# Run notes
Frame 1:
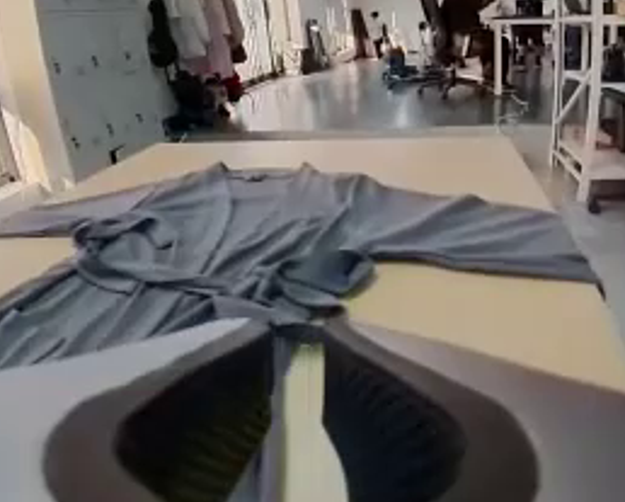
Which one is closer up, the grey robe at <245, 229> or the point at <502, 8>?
grey robe at <245, 229>
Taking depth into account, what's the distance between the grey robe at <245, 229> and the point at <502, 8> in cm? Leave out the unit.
376.1
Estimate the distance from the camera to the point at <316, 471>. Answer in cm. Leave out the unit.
25.2
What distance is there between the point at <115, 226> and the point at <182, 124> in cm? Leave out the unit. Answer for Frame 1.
299.8
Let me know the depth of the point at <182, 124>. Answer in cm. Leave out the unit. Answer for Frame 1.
317.0
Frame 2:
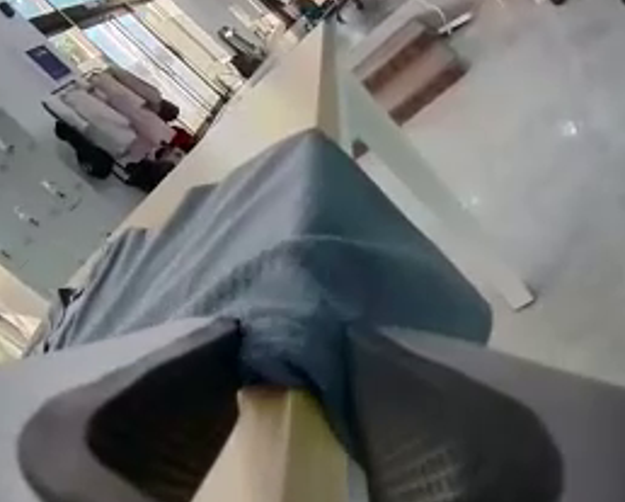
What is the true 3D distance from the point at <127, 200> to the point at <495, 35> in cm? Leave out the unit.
305.5
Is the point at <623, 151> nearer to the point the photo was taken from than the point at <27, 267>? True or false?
True
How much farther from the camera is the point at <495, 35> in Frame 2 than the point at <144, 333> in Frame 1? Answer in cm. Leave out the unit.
107.2
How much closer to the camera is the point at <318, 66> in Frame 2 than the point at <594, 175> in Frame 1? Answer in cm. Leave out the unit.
145.4
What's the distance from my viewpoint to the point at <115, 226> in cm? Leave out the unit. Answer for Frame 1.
54.7
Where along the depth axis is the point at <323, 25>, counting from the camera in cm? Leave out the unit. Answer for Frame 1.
556.1
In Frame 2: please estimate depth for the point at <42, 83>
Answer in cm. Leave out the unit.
269.7
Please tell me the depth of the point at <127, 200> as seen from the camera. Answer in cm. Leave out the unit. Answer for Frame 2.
301.6
